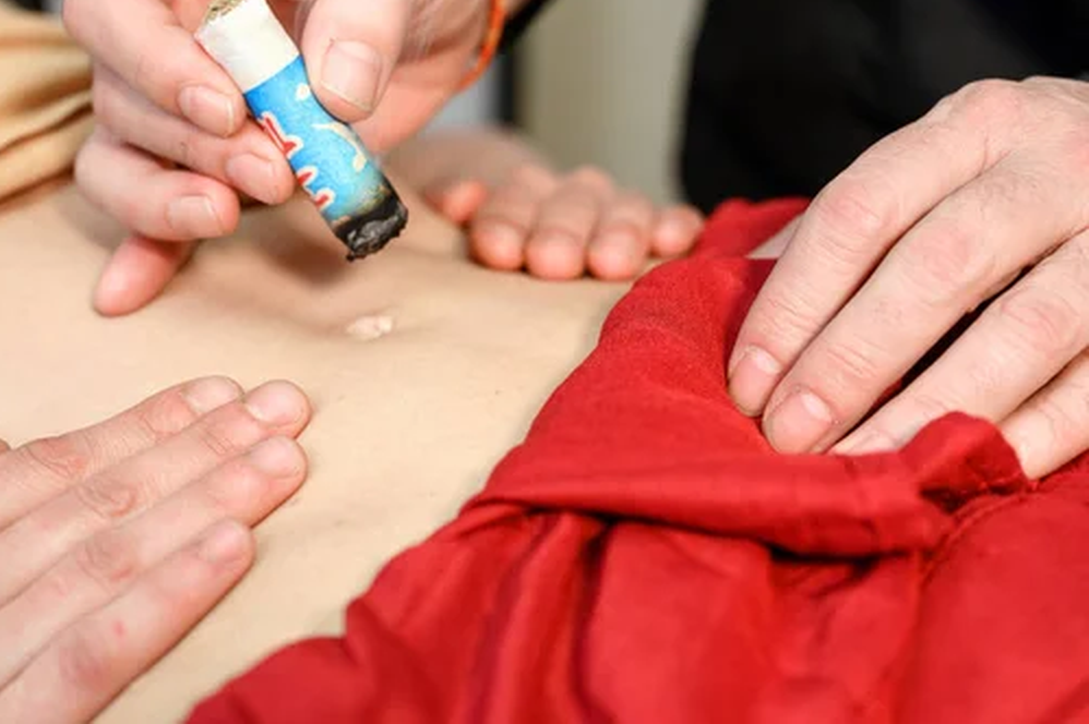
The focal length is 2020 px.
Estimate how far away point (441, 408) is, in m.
0.494
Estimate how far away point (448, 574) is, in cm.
42.2
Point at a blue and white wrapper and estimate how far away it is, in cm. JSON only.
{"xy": [302, 123], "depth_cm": 50.1}
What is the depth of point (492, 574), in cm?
42.9
